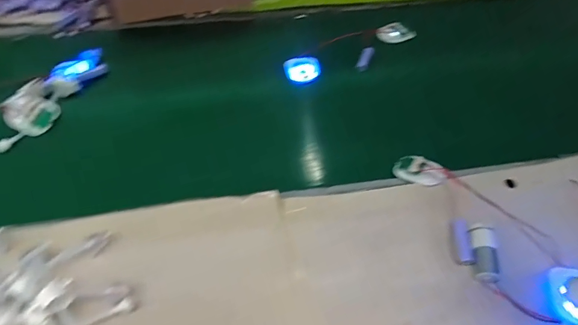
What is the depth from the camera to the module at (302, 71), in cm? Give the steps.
Edge pixels: (283, 70), (321, 70)
Real size parallel to the image plane ≈ 6.0 cm
Apparent size = 321 - 283 = 38 px
Focal length ≈ 400 px
Depth = focal length · real size / apparent size = 400 · 6.0 / 38 = 63.2 cm
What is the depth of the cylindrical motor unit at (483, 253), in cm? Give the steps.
Edge pixels: (481, 223), (487, 283)
Real size parallel to the image plane ≈ 6.4 cm
Apparent size = √((487 - 481)² + (283 - 223)²) = 60 px
Depth = focal length · real size / apparent size = 400 · 6.4 / 60 = 42.7 cm
